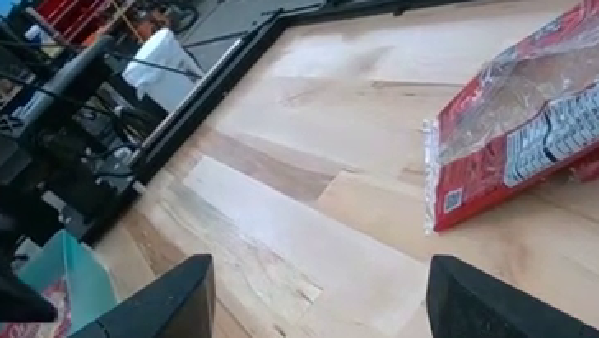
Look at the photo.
Which of the two, the spot at (323, 291) or the spot at (415, 136), is further from the camera? Reply in plain English. Looking at the spot at (323, 291) and the spot at (415, 136), the one further back is the spot at (415, 136).
Could you work out the distance between the spot at (336, 42) and the spot at (58, 185)? Use meters. No need to be exact. Reply in plain English. Taking depth into account, the spot at (336, 42) and the spot at (58, 185) are 0.41 meters apart.
the depth at the spot at (300, 244)? Use meters. No need to be exact. Reply in plain English. Relative to the camera, the spot at (300, 244) sits at a depth of 0.38 meters.
whats closer to the camera the spot at (552, 98) or the spot at (336, 42)
Reply in plain English. Checking the spot at (552, 98) against the spot at (336, 42), the one with less depth is the spot at (552, 98).
Can you tell how far the spot at (58, 185) is from the camera? Use meters. No need to be exact. Reply in plain English. The distance from the camera to the spot at (58, 185) is 0.70 meters.
Estimate the camera's range to the spot at (290, 149). Use meters. No need to be exact. Reply in plain English. The spot at (290, 149) sits 0.51 meters from the camera.
